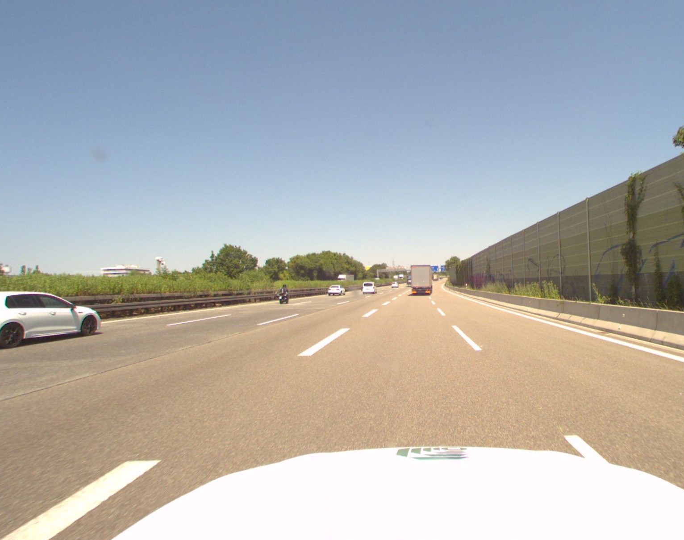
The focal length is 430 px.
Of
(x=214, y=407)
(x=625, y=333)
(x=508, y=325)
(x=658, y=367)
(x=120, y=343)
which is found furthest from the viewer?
(x=508, y=325)

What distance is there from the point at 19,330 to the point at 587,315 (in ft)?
56.3

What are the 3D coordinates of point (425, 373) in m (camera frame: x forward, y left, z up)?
(7.30, -1.49, -1.77)

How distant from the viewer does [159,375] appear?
326 inches

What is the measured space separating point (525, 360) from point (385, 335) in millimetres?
5642

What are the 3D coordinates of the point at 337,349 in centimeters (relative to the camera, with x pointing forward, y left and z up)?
(1048, 2, -189)

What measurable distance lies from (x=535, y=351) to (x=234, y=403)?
6492 millimetres

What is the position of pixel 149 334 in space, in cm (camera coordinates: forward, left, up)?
(1552, 599, -212)

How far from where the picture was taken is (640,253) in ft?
45.5

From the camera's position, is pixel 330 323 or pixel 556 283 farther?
pixel 556 283

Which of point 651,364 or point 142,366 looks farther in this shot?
point 142,366

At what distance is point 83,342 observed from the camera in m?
14.0

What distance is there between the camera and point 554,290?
20.0 metres

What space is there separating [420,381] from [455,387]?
0.65 m

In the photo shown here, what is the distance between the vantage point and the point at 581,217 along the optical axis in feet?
62.9

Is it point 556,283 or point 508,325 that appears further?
point 556,283

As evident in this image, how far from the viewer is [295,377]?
7.55m

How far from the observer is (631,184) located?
47.0ft

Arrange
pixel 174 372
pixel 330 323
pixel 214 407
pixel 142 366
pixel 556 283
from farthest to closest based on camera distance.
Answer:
pixel 556 283
pixel 330 323
pixel 142 366
pixel 174 372
pixel 214 407

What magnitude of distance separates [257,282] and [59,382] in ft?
121

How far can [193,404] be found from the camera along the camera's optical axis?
6.16m

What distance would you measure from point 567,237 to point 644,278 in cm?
779

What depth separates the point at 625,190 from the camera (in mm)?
14675
